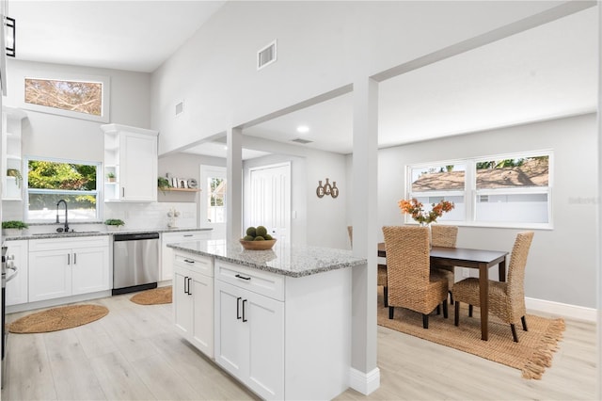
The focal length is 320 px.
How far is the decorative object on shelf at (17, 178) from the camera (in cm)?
408.2
